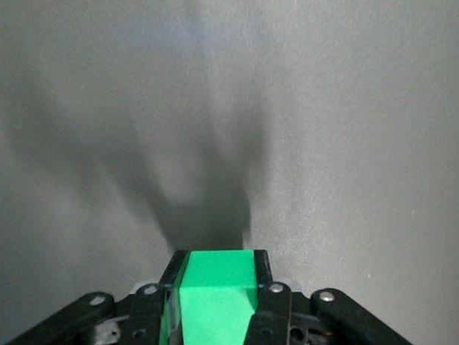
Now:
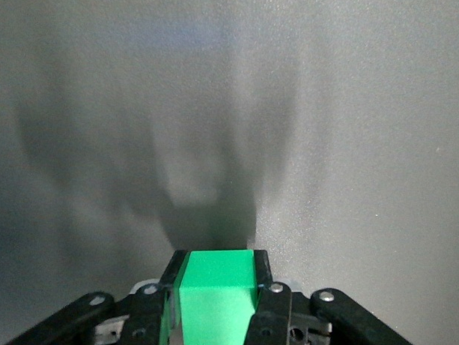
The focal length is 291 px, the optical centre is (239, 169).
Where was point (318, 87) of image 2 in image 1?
[292, 183]
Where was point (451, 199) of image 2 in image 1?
[435, 251]
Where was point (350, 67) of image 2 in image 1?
[316, 163]
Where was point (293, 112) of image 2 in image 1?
[275, 206]
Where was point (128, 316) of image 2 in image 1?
on the gripper
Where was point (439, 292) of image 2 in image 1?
[445, 331]
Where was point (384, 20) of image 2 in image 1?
[338, 121]
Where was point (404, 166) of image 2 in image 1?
[384, 231]
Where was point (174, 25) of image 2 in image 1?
[160, 159]
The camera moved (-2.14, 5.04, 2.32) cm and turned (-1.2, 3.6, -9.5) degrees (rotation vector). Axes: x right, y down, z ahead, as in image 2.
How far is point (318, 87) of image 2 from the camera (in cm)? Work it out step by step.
Same point in image 1: (292, 183)
Lens distortion: small
Corrected for the turn = (292, 183) rotated by (1.2, -3.6, 9.5) degrees = (271, 184)
Shift in y = 184 − 87 = 97 px
Pixels from centre = 184 − 169 = 15 px
Depth = (focal length × move down − pixels from centre × move ahead) ÷ shift = (291 × 5.04 − 15 × 2.32) ÷ 97 = (1466.64 − 34.8) ÷ 97 = 1431.84 ÷ 97 = 14.8 cm
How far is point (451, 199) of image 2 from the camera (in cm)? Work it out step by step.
Same point in image 1: (435, 251)
Lens distortion: small
Corrected for the turn = (435, 251) rotated by (1.2, -3.6, 9.5) degrees = (394, 270)
Shift in y = 270 − 199 = 71 px
Pixels from centre = 270 − 169 = 101 px
Depth = (focal length × move down − pixels from centre × move ahead) ÷ shift = (291 × 5.04 − 101 × 2.32) ÷ 71 = (1466.64 − 234.32) ÷ 71 = 1232.32 ÷ 71 = 17.4 cm
